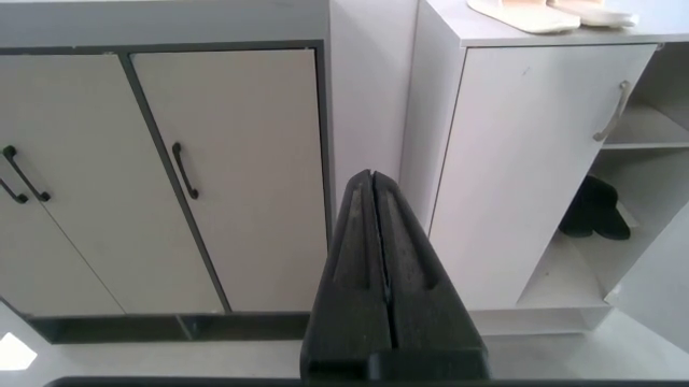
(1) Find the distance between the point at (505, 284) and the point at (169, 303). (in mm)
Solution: 699 mm
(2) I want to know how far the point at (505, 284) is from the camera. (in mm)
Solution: 723 mm
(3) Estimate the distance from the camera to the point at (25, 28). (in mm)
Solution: 460 mm
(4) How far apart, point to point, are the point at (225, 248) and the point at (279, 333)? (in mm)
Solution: 326 mm
